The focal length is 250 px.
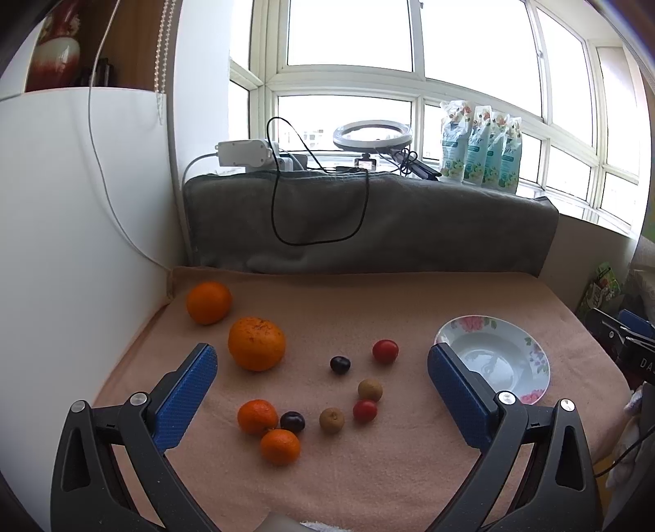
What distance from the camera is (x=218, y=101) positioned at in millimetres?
513

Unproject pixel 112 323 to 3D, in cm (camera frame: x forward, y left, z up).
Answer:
(25.9, 29.8, -7.2)

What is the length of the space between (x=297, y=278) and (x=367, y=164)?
1.521 feet

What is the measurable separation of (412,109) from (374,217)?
947 millimetres

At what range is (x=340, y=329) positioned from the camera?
36.4 cm

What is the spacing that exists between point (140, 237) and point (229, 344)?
0.234m

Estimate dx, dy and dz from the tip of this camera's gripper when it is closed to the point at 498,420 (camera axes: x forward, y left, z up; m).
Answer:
(-0.076, -0.055, -0.012)

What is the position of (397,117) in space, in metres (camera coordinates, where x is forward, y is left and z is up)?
(1.013, -0.358, 0.744)

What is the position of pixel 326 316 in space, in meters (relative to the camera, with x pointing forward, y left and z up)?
(0.388, -0.005, -0.070)

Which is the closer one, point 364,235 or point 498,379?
point 498,379

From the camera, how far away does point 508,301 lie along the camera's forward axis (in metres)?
0.401

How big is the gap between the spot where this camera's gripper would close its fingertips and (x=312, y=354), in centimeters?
20.7

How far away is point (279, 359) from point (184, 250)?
33.1cm

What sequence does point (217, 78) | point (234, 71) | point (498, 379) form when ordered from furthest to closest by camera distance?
point (234, 71), point (217, 78), point (498, 379)

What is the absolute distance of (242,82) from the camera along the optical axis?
734 mm

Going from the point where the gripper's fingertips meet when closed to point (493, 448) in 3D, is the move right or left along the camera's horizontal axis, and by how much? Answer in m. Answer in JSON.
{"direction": "right", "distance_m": 0.045}

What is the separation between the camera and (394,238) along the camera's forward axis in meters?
0.426

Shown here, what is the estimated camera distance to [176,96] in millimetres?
335

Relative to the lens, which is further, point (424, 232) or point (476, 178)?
point (476, 178)

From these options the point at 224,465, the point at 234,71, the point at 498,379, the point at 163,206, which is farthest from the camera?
the point at 234,71

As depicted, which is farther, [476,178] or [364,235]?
[476,178]

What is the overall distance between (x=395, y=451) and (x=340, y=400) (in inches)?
3.44

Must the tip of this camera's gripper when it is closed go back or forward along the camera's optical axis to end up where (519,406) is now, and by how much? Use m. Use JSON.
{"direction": "back", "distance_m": 0.076}

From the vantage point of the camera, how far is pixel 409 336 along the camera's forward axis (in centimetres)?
34.7

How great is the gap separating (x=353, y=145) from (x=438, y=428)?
2.174 feet

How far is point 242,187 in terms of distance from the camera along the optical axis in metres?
0.412

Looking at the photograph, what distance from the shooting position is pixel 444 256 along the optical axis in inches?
18.04
